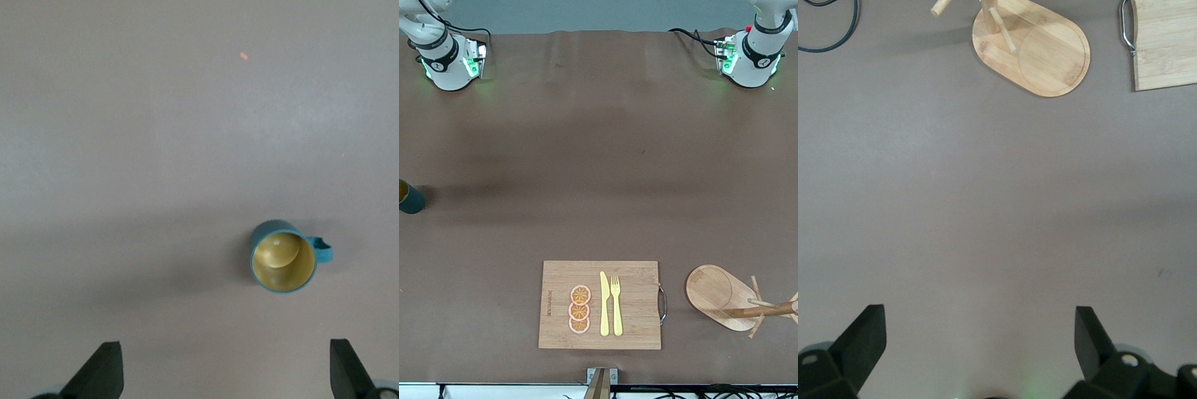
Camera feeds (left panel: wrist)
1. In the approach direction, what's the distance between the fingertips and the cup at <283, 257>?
14.2 inches more.
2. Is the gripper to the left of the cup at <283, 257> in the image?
yep
